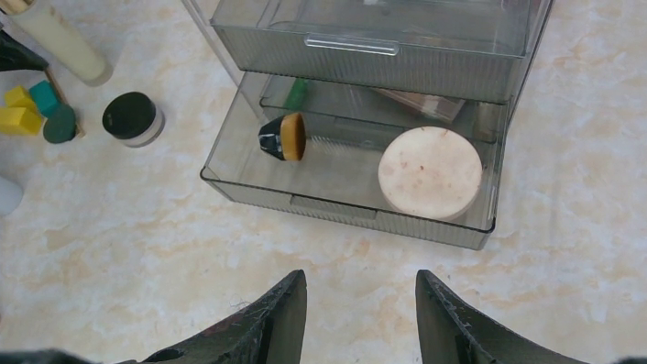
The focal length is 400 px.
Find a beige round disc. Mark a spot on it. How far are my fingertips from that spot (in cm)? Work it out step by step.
Where the fingertips would meet: pixel (360, 277), depth ≈ 14.9 cm
Beige round disc: pixel (432, 164), depth ≈ 34.1 cm
Forward = object depth - fingertip depth = 34.1 - 14.9 = 19.2 cm
Right of the fingertips ≈ 5.6 cm
Down from the fingertips ≈ -7.0 cm
Total distance = sqrt(forward^2 + right^2 + down^2) = sqrt(19.2^2 + 5.6^2 + (-7.0)^2) = 21.2 cm
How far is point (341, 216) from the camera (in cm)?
33.2
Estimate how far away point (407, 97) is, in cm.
42.7
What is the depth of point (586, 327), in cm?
34.4
